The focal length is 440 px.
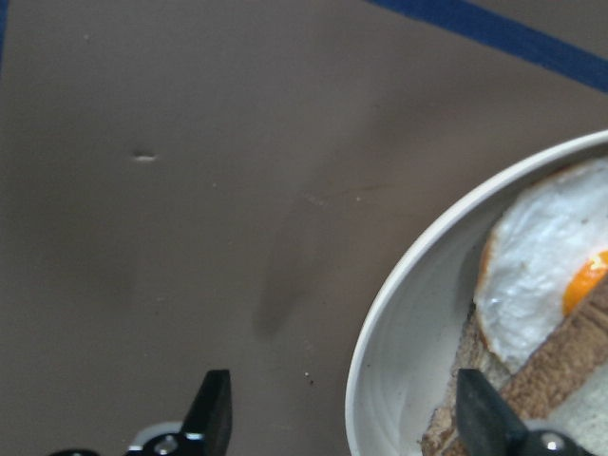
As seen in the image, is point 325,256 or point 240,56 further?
point 325,256

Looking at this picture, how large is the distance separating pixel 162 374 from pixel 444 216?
128 millimetres

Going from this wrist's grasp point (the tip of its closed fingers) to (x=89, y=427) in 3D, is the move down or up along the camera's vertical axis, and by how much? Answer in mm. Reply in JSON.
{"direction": "down", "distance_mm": 27}

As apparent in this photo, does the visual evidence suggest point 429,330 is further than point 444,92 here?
Yes

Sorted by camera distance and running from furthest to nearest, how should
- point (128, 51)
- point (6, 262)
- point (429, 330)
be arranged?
point (429, 330)
point (6, 262)
point (128, 51)

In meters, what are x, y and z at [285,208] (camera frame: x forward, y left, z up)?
(0.159, 0.008, 0.008)

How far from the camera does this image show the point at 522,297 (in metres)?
0.15

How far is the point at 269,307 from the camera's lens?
17.5 cm

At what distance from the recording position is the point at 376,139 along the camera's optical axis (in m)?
0.15

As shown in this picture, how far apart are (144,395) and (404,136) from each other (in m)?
0.15

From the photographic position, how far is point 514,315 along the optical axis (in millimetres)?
157

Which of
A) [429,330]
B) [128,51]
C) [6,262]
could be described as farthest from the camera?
[429,330]

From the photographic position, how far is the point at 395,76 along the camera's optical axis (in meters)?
0.15

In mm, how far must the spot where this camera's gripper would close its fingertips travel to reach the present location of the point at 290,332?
32

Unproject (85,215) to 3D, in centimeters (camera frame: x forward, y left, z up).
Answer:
(15.2, 7.6, 0.5)

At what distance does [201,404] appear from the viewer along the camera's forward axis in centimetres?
12.6

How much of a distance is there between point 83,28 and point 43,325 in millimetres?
107

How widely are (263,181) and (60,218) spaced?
0.232ft

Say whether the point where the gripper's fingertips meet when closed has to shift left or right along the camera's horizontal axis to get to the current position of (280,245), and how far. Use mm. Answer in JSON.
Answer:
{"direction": "left", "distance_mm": 22}

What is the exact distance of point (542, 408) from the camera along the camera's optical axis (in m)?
0.14

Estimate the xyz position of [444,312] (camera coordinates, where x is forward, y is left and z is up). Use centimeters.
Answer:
(18.0, -5.6, -3.4)

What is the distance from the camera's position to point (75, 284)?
0.529 feet

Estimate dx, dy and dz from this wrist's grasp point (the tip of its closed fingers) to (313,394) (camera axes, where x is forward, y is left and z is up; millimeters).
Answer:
(34, 10, -15)

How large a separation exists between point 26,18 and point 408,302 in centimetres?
16.1

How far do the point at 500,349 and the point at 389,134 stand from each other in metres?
0.09

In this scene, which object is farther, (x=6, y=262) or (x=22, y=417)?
(x=22, y=417)

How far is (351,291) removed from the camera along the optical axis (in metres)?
0.18
